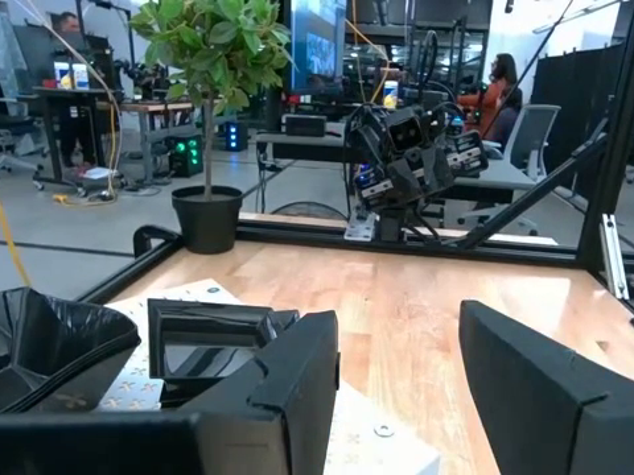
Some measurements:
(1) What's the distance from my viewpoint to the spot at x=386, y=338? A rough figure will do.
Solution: Approximately 52 centimetres.
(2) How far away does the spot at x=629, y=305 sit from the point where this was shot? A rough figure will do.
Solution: I'd say 61 centimetres.
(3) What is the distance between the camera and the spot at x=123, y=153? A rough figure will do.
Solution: It's roughly 445 centimetres from the lens.
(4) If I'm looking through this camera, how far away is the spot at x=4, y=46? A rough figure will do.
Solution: It's 410 centimetres away.
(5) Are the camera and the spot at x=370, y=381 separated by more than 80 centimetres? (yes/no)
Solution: no
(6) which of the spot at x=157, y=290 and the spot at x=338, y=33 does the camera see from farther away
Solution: I think the spot at x=338, y=33.
